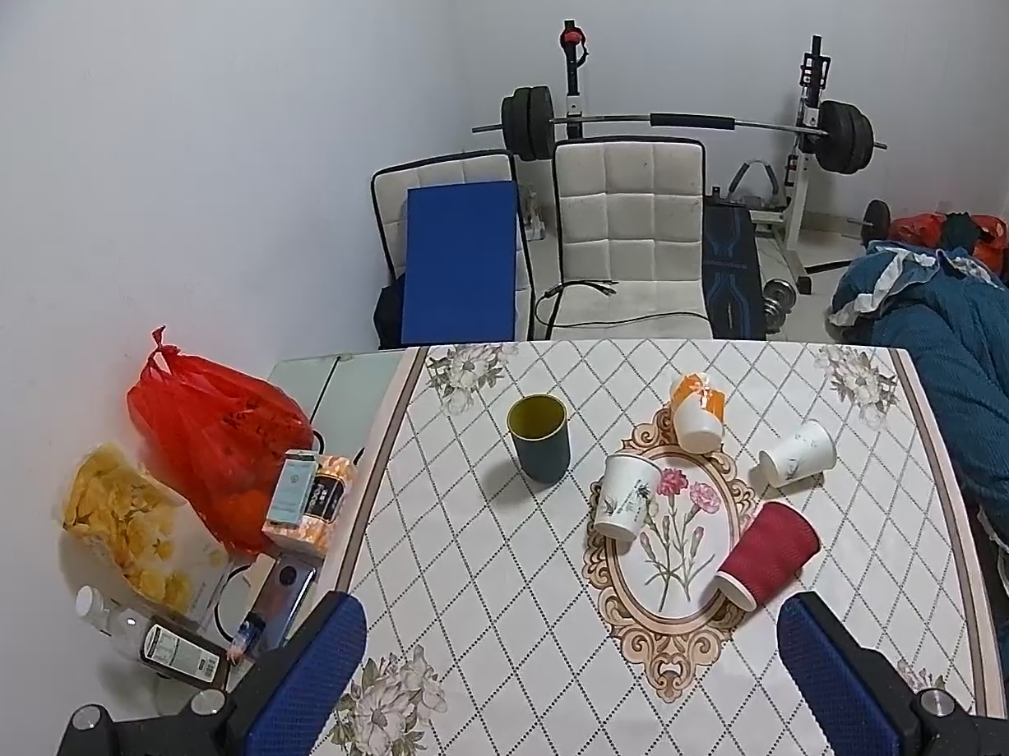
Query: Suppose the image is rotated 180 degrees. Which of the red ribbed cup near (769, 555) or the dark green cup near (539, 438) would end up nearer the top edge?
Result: the red ribbed cup
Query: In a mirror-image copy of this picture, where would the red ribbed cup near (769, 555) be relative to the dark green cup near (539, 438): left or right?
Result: left
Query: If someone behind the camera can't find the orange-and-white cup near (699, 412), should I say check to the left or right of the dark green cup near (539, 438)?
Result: right
